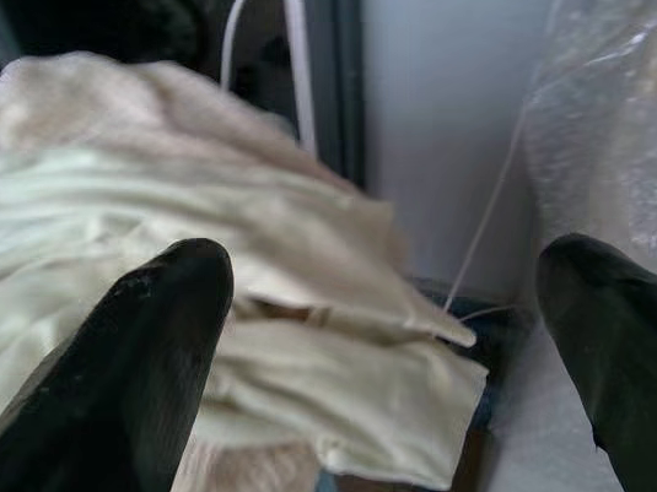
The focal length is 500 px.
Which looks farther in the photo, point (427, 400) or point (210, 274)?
point (427, 400)

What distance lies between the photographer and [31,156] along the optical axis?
249 millimetres

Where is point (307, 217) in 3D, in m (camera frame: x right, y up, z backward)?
(-0.009, 0.013, -0.223)

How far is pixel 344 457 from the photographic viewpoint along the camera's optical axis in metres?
0.191

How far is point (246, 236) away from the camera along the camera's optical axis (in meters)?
0.218

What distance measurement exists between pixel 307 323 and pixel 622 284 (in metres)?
0.143

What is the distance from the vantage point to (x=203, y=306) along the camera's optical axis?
0.089 meters

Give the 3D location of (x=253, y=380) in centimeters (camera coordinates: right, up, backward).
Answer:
(-2.8, -5.1, -19.1)

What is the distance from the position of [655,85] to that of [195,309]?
0.199m

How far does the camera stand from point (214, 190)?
23.1cm

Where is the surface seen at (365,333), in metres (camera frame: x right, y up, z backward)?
(0.016, -0.036, -0.210)

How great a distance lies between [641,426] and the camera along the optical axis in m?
0.068

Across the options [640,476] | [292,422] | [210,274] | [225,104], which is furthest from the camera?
[225,104]

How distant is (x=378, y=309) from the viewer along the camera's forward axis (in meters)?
0.205

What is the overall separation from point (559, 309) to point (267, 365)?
0.125m

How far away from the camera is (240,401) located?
0.616 ft

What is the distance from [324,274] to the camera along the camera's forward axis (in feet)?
0.689

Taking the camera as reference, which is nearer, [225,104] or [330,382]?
[330,382]

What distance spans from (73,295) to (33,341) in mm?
23

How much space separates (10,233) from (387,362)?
18.1cm

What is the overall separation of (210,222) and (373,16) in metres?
0.636

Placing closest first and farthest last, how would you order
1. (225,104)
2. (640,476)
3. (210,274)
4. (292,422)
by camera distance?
(640,476) < (210,274) < (292,422) < (225,104)
